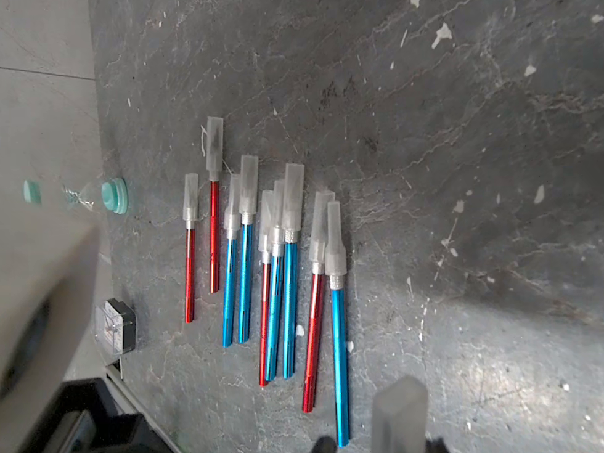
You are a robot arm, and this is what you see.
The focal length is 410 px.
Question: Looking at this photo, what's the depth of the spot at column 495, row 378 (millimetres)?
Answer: 172

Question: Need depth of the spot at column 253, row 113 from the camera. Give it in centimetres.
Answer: 31.5

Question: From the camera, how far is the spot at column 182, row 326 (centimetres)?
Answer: 46.9

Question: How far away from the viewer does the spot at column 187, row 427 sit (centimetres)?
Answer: 49.0

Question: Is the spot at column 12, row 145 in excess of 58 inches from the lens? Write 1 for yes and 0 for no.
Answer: 0

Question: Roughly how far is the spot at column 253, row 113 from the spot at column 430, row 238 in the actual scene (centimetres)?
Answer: 17.5

